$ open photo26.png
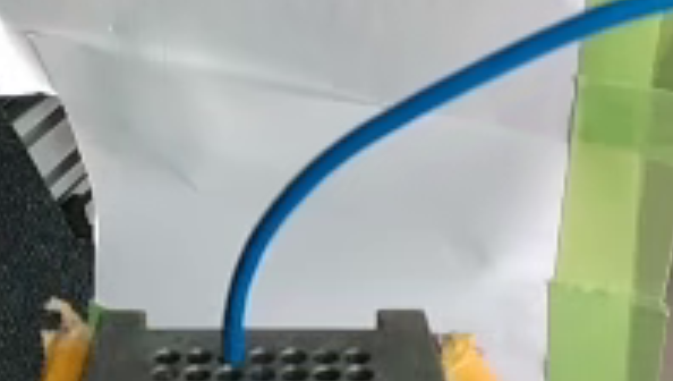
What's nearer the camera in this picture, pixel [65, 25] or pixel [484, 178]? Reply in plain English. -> Of pixel [65, 25] and pixel [484, 178], the camera is closer to pixel [484, 178].
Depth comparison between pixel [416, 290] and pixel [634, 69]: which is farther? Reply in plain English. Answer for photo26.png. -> Comparing pixel [634, 69] and pixel [416, 290], the more distant object is pixel [416, 290].
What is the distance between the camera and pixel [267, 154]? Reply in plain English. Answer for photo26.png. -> Pixel [267, 154] sits 44.8 centimeters from the camera.
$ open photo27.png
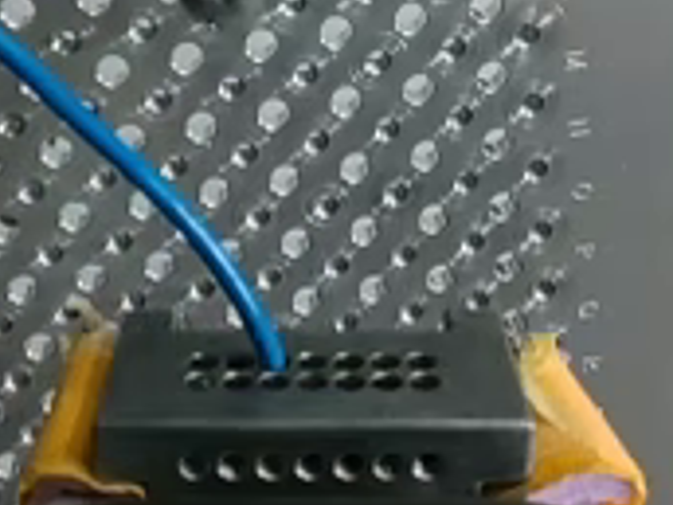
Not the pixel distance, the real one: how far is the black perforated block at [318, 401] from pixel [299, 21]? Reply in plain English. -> The estimated distance from pixel [299, 21] to the black perforated block at [318, 401] is 20.7 centimeters.
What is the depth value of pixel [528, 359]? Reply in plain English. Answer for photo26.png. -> The camera's distance to pixel [528, 359] comes out to 43.6 centimeters.
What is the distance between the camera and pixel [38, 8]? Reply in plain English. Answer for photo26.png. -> The camera is separated from pixel [38, 8] by 47.6 centimeters.
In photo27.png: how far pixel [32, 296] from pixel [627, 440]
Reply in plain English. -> The straight-line distance between pixel [32, 296] and pixel [627, 440] is 19.2 centimeters.
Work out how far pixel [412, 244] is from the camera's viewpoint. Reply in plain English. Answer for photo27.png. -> From the look of it, pixel [412, 244] is 34.1 centimeters from the camera.
